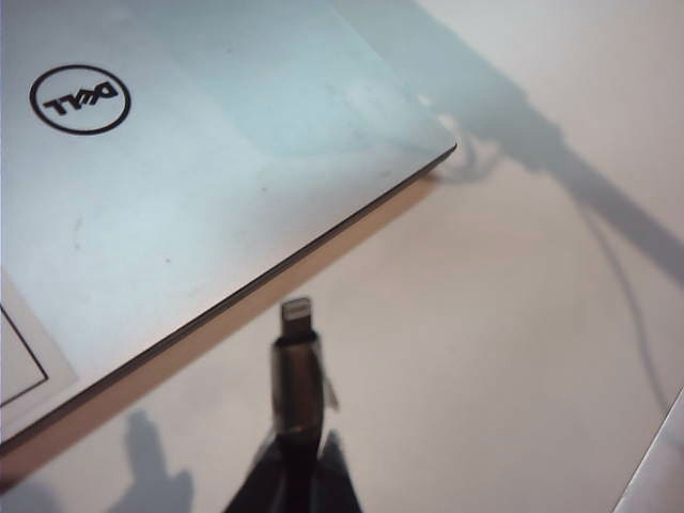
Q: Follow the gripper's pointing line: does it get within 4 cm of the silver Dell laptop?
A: No
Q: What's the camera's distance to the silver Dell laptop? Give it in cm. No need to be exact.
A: 23 cm
